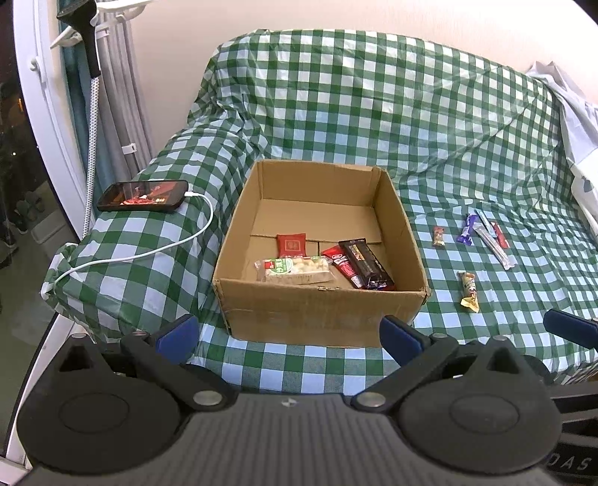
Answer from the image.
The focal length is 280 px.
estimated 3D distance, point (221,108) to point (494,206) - 34in
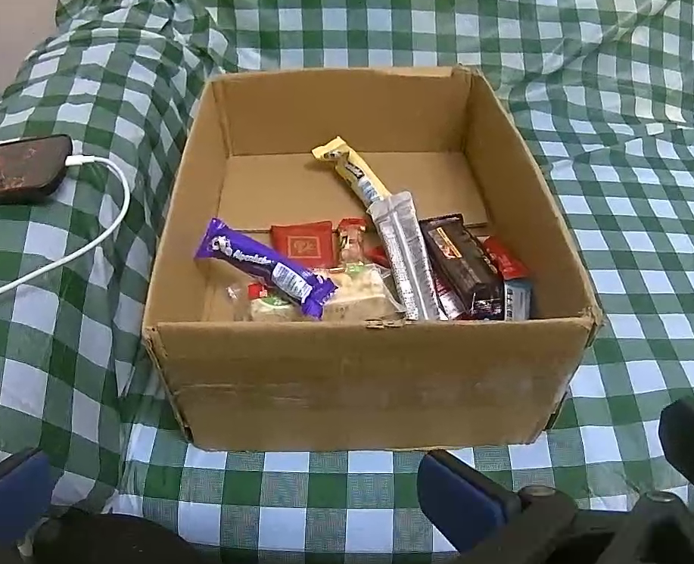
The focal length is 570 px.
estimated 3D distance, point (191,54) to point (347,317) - 17in
